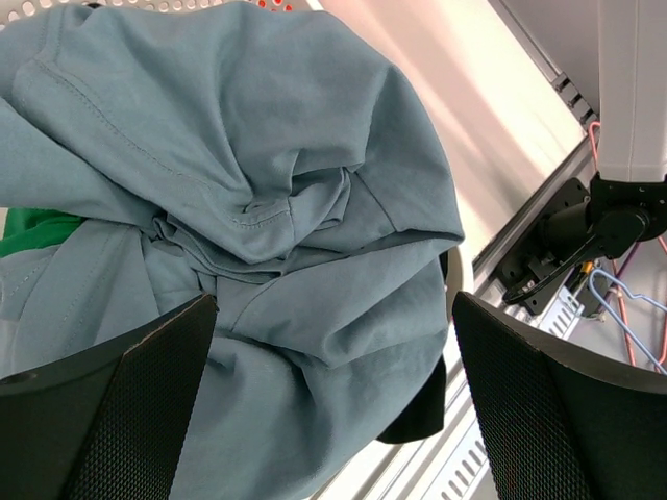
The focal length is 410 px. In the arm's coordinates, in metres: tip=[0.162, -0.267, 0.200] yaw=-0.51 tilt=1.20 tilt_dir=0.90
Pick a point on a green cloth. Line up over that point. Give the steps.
Green cloth: at (31, 228)
Spot straight below the gripper: (295, 317)
Offset right in the image ≈ -0.127 m
Offset up in the image ≈ 0.049 m
Image right, in the arm's axes = (cos(yaw), sin(yaw)) = (cos(-0.51), sin(-0.51)) = (0.873, -0.488)
Image up, in the arm's axes = (-sin(yaw), cos(yaw)) = (0.488, 0.873)
Move = offset right × image right + offset up × image up = -0.127 × (0.873, -0.488) + 0.049 × (0.488, 0.873) = (-0.087, 0.105) m
New position = tip + move = (0.162, -0.267) + (-0.087, 0.105) = (0.075, -0.162) m
Length of the move = √((-0.087)² + 0.105²) = 0.136 m
Already lined up (within 0.02 m)? 0.136 ≥ 0.02, so no
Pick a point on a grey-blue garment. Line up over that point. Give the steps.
Grey-blue garment: at (251, 160)
Spot straight below the gripper: (295, 317)
Offset right in the image ≈ -0.021 m
Offset up in the image ≈ 0.090 m
Image right, in the arm's axes = (cos(yaw), sin(yaw)) = (cos(-0.51), sin(-0.51)) = (0.873, -0.488)
Image up, in the arm's axes = (-sin(yaw), cos(yaw)) = (0.488, 0.873)
Move = offset right × image right + offset up × image up = -0.021 × (0.873, -0.488) + 0.090 × (0.488, 0.873) = (0.026, 0.089) m
New position = tip + move = (0.162, -0.267) + (0.026, 0.089) = (0.188, -0.178) m
Length of the move = √(0.026² + 0.089²) = 0.093 m
Already lined up (within 0.02 m)? 0.093 ≥ 0.02, so no
